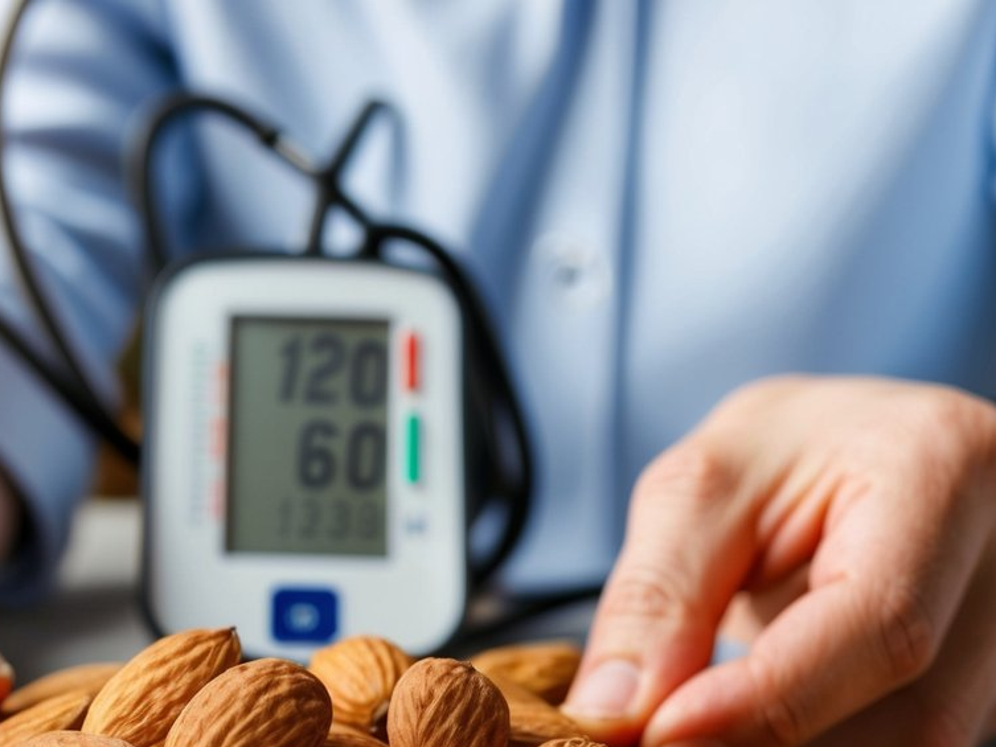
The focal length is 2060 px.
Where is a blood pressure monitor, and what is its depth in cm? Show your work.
Location: (306, 452)
Edges: (286, 257), (322, 645)
Apparent span = √((322 − 286)² + (645 − 257)²) = 390 px
Real span ≈ 12.2 cm
Depth = focal length × real span ÷ apparent span = 2060 × 12.2 ÷ 390 = 64.4 cm
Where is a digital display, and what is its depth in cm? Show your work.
Location: (307, 436)
Edges: (306, 551), (308, 317)
Apparent span = √((308 − 306)² + (551 − 317)²) = 234 px
Real span ≈ 7.4 cm
Depth = focal length × real span ÷ apparent span = 2060 × 7.4 ÷ 234 = 65.1 cm
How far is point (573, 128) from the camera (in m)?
0.71
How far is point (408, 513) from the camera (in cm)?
64.1
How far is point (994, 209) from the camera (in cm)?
75.1
